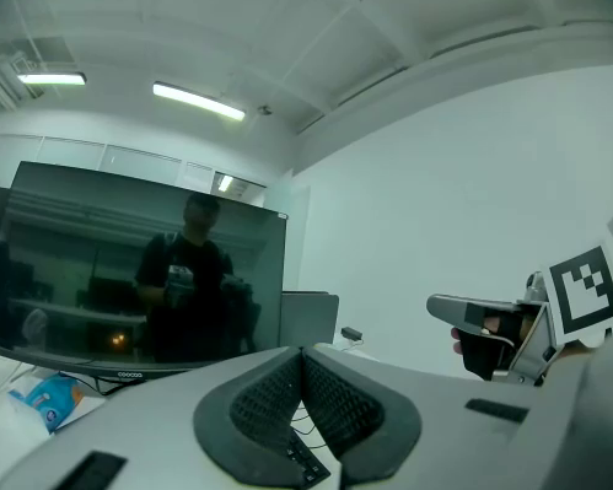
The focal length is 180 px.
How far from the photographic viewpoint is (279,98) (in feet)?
9.700

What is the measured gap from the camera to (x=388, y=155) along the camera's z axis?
68.41 inches

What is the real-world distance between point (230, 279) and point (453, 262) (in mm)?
1428

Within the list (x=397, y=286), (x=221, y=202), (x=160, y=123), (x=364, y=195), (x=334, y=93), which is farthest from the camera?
(x=334, y=93)

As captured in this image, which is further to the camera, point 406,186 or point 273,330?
point 406,186

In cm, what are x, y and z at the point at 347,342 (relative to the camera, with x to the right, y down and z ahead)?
(19.0, 44.6, 78.1)

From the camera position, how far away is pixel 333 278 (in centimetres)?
201.7

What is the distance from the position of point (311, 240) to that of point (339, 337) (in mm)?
1714

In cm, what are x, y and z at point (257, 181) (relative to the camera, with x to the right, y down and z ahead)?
(-91.9, -121.5, 336.1)

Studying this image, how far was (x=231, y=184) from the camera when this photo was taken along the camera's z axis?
3222 mm

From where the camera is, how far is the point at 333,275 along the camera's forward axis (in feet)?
6.669

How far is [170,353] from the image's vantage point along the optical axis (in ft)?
0.883

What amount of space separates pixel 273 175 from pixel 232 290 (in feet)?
11.718

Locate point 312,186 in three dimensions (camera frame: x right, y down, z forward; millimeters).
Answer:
(92, -875, 2694)

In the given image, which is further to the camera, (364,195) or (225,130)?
(225,130)

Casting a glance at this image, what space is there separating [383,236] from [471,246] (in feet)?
2.403

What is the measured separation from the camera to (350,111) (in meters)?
2.776

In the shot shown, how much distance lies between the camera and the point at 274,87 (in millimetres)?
2016

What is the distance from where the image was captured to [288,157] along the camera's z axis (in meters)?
3.772

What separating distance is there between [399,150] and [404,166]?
20.7 cm

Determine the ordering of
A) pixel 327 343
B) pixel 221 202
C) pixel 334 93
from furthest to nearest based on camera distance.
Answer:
1. pixel 334 93
2. pixel 327 343
3. pixel 221 202

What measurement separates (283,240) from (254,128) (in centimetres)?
378.8
